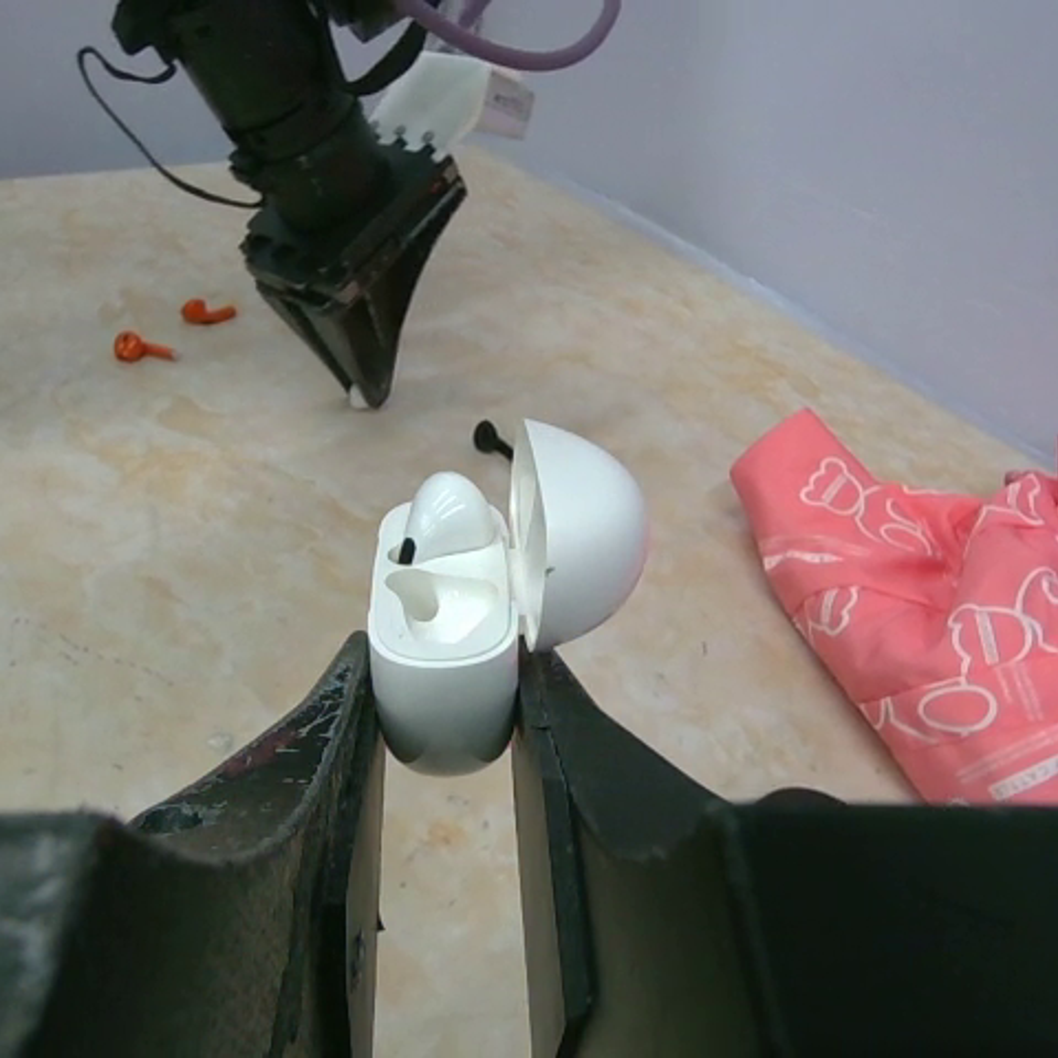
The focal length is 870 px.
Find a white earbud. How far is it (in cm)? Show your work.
Position in the image: (452, 519)
Opposite edges: (407, 523), (489, 504)
Apparent size = sqrt((489 - 407)^2 + (523 - 504)^2) = 84 px
Physical size ≈ 1.3 cm
Distance from the camera = focal length * physical size / apparent size = 870 * 1.3 / 84 = 13.5 cm
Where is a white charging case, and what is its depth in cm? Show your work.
Position in the image: (556, 567)
Opposite edges: (379, 714), (596, 445)
Apparent size = sqrt((596 - 379)^2 + (714 - 445)^2) = 346 px
Physical size ≈ 4.7 cm
Distance from the camera = focal length * physical size / apparent size = 870 * 4.7 / 346 = 11.8 cm
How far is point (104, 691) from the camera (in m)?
0.309
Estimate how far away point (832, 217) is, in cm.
63.7
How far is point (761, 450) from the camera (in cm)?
42.7
